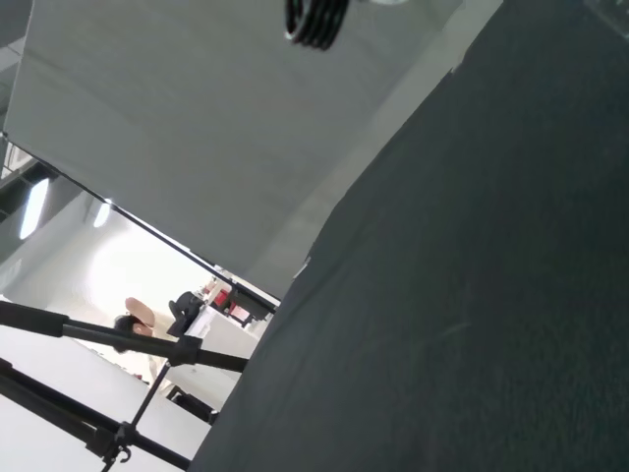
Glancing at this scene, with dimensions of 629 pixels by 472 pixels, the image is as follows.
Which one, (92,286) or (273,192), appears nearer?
(273,192)

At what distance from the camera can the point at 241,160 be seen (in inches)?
75.05

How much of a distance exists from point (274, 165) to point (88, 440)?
46.20 inches

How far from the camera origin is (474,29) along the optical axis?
155.0 cm

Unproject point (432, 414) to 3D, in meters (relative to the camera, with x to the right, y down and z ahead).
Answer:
(0.044, 0.067, 0.229)

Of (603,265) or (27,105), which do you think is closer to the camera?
(603,265)

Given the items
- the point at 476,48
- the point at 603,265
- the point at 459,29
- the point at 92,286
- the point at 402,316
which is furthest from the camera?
the point at 92,286

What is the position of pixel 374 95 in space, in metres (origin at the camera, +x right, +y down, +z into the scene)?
(0.163, -0.400, 1.702)

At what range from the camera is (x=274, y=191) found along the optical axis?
1.94 meters

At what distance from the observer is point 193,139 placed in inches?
75.15

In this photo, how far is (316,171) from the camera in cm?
185.8

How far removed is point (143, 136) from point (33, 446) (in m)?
1.17

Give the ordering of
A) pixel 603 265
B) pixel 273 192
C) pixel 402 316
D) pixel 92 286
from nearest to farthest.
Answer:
pixel 603 265 < pixel 402 316 < pixel 273 192 < pixel 92 286

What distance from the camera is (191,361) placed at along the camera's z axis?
77.1 centimetres

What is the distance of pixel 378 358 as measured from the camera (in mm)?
322

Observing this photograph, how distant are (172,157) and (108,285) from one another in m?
5.15

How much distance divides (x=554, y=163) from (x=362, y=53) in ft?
4.78

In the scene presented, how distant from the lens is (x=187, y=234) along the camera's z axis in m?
2.13

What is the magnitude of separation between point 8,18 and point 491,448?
19.507ft

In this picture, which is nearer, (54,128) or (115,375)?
(54,128)

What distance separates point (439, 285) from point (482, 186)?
3.02 inches

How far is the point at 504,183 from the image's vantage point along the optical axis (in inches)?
12.55

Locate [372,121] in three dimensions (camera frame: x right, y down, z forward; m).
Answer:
(0.161, -0.335, 1.739)
